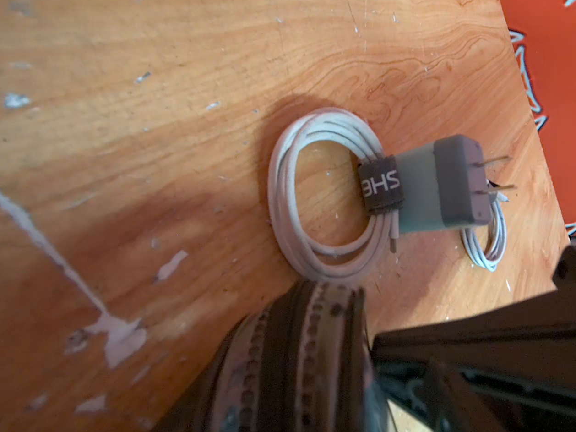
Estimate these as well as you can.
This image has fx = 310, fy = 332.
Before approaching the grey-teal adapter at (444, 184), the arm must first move 0.055 meters right and 0.026 meters up.
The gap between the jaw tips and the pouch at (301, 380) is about 0.032 meters.
